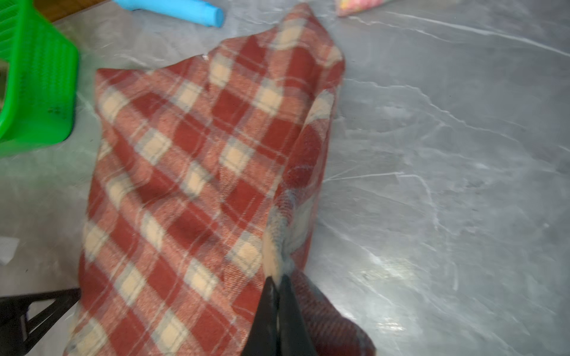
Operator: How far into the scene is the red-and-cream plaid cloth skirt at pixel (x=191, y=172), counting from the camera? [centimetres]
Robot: 29.0 cm.
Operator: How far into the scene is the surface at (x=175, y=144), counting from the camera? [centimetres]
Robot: 30.2 cm.
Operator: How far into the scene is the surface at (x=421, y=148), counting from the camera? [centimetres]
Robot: 24.0 cm.
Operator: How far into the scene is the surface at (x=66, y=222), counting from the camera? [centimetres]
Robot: 34.3 cm.
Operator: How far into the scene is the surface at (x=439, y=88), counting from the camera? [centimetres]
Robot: 24.5 cm.
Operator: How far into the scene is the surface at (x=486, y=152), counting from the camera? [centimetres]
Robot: 22.5 cm.
